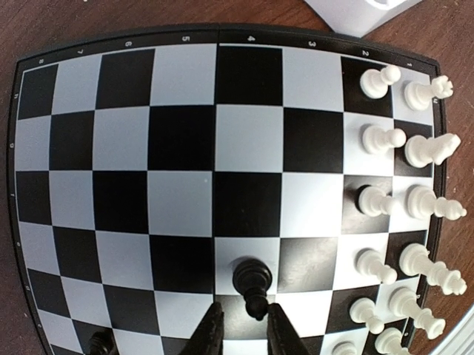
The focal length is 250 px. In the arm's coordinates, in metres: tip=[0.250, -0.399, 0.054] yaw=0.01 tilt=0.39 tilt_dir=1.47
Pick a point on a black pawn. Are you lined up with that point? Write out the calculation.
Black pawn: pixel (252, 275)
Going straight down, the gripper lands at: (246, 313)
Gap right in the image ≈ 0.004 m
Gap up in the image ≈ 0.010 m
Image right, in the arm's axes = (cos(yaw), sin(yaw)) = (cos(0.01), sin(0.01)) = (1.000, 0.010)
Image up, in the arm's axes = (-sin(yaw), cos(yaw)) = (-0.010, 1.000)
Move = gap right · image right + gap up · image up = 0.004 · (1.000, 0.010) + 0.010 · (-0.010, 1.000) = (0.004, 0.010) m
Goal = tip + move = (0.250, -0.399) + (0.004, 0.010) = (0.254, -0.389) m
Distance to move = √(0.004² + 0.010²) = 0.011 m
Lined up (within 0.02 m)? 0.011 < 0.02, so yes
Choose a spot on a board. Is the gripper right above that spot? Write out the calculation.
Board: pixel (176, 151)
Going straight down, the gripper lands at: (246, 313)
Gap right in the image ≈ -0.031 m
Gap up in the image ≈ 0.067 m
Image right, in the arm's axes = (cos(yaw), sin(yaw)) = (cos(0.01), sin(0.01)) = (1.000, 0.010)
Image up, in the arm's axes = (-sin(yaw), cos(yaw)) = (-0.010, 1.000)
Move = gap right · image right + gap up · image up = -0.031 · (1.000, 0.010) + 0.067 · (-0.010, 1.000) = (-0.032, 0.067) m
Goal = tip + move = (0.250, -0.399) + (-0.032, 0.067) = (0.218, -0.332) m
Distance to move = √((-0.032)² + 0.067²) = 0.074 m
Lined up (within 0.02 m)? 0.074 ≥ 0.02, so no
